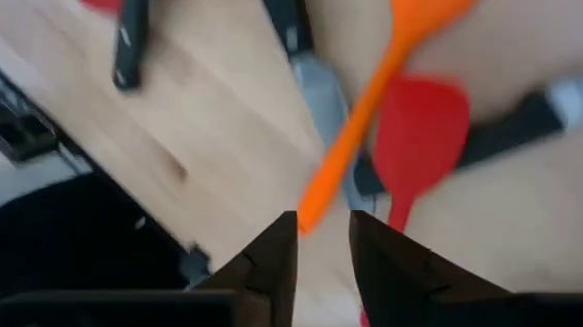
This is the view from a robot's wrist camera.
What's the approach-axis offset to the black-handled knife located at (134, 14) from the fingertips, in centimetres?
14
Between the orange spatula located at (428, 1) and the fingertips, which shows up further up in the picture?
the orange spatula located at (428, 1)
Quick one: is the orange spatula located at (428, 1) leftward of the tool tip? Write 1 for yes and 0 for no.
0
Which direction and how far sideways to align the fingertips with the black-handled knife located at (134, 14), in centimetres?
left: 11
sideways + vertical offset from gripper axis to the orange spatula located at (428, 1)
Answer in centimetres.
right: 5, up: 7
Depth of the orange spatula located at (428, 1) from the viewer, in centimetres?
15
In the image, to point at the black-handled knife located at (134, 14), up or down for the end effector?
up
